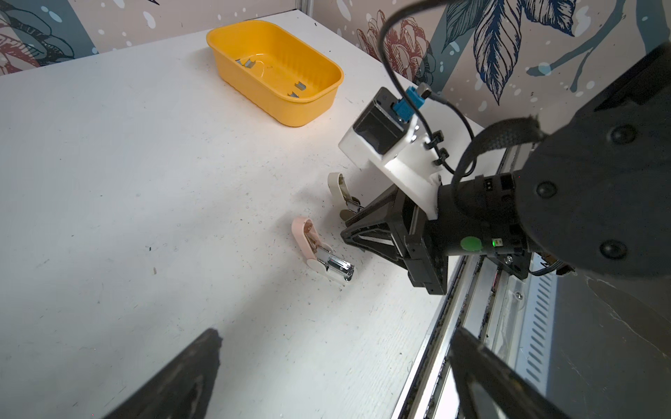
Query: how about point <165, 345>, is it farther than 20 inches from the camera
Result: no
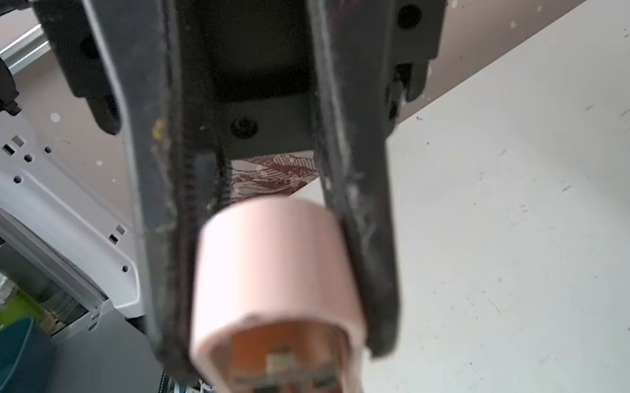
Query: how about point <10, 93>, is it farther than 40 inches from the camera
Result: no
